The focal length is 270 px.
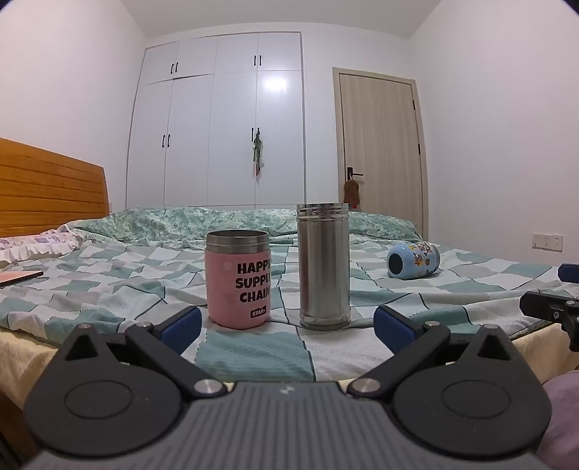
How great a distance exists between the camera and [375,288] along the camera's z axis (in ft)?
1.556

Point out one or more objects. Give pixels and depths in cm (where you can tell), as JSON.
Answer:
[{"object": "pink cup", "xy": [239, 278], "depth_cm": 29.2}, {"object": "tall upright steel cup", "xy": [324, 266], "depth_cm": 29.8}, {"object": "wooden headboard", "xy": [46, 180]}, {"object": "door", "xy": [379, 145], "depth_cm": 232.8}]

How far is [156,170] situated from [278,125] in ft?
3.861

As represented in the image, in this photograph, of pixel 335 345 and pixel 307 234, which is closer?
pixel 335 345

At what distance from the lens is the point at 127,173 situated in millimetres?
2197

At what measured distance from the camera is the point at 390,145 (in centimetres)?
233.5

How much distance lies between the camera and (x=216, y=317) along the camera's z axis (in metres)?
0.306

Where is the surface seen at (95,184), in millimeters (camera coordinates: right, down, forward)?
(-1463, -431, 1632)

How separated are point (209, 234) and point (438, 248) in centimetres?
83.6

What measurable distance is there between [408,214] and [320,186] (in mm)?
885

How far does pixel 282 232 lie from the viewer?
3.683ft

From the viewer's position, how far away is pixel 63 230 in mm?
923

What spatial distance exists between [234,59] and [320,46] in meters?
0.872

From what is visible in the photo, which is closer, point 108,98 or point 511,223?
point 511,223

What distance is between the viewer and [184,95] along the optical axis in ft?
7.140

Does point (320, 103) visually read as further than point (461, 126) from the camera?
Yes

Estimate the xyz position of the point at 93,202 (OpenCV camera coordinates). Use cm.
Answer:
(-143.8, -28.8, 160.5)

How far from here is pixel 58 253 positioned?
766mm
